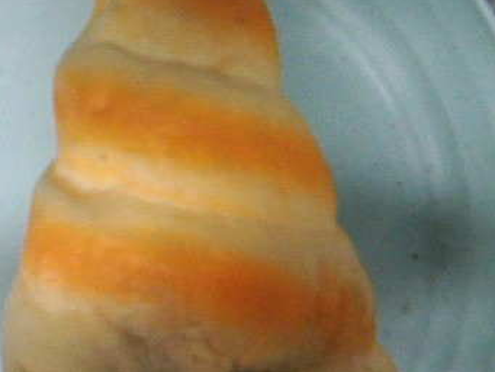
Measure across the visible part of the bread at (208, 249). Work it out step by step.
True size ≈ 6.3 cm
Edges: (6, 321), (336, 204)
Size in the image = sqrt((336 - 6)^2 + (321 - 204)^2) = 350 px
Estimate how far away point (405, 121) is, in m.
0.191
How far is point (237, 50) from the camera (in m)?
0.131
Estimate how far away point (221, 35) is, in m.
0.131
